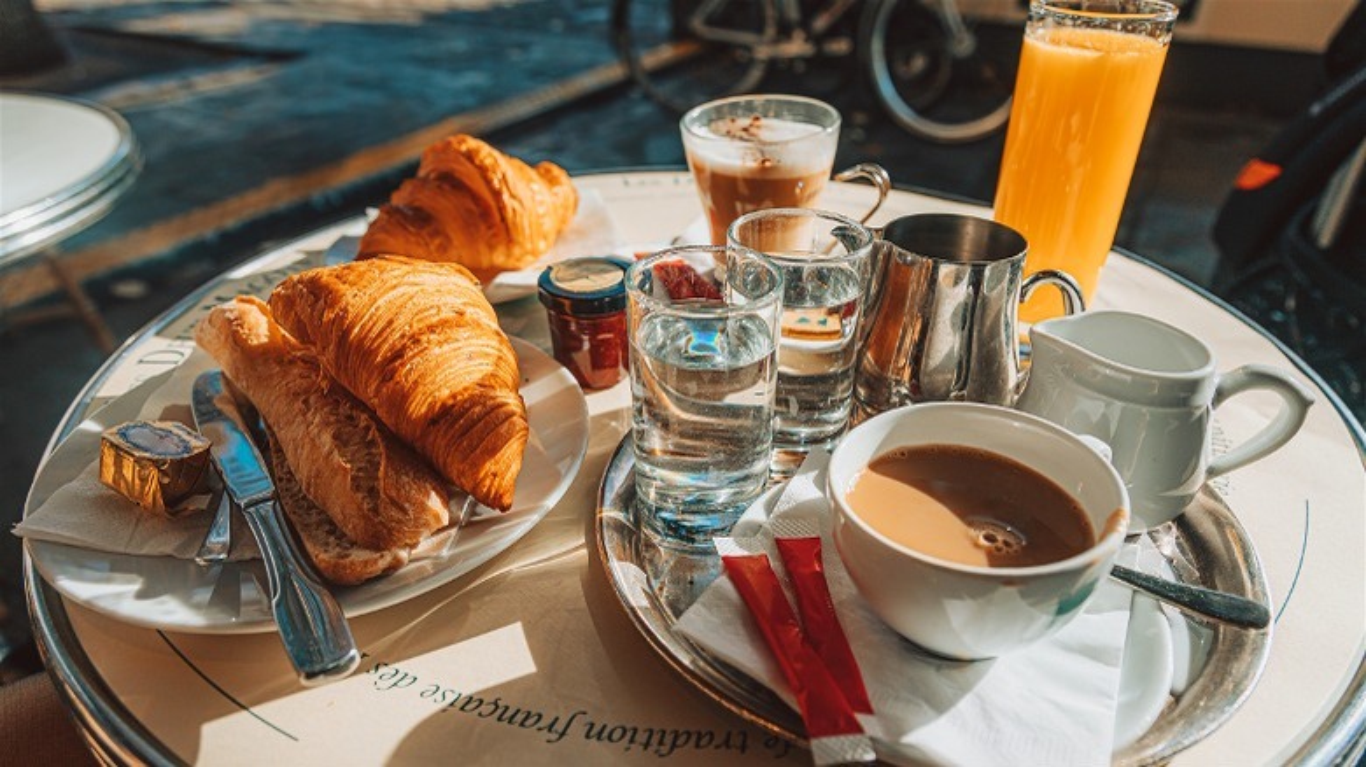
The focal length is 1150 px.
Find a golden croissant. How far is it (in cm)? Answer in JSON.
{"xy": [419, 361], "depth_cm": 48.4}
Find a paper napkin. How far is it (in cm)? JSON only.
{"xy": [112, 510], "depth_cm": 43.6}
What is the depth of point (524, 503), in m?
0.454
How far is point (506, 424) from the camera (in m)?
0.458
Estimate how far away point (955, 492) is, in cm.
39.5
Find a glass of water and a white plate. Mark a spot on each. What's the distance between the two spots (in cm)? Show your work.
Glass of water: at (701, 386), depth ~ 42.6 cm
White plate: at (246, 580), depth ~ 41.3 cm
Difference across the image ~ 17.7 cm
Depth difference = 42.6 - 41.3 = 1.3 cm
Straight-line distance = sqrt(difference across the image**2 + depth difference**2) = sqrt(17.7**2 + 1.3**2) = 17.7 cm
